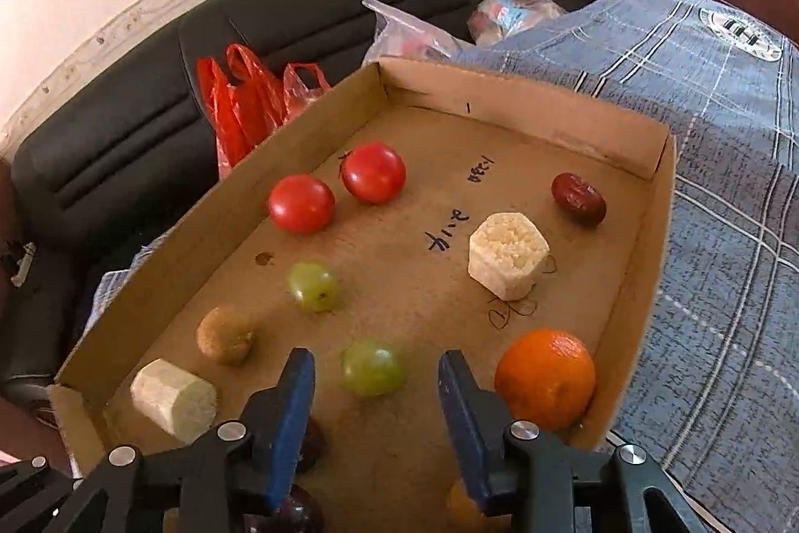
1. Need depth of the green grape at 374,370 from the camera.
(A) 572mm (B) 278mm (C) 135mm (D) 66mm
C
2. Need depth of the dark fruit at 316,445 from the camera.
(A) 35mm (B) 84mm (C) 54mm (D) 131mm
D
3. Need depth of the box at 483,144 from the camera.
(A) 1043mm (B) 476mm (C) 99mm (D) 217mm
D
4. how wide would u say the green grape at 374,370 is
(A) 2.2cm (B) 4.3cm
A
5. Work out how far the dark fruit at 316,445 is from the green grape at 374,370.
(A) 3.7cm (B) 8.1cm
A
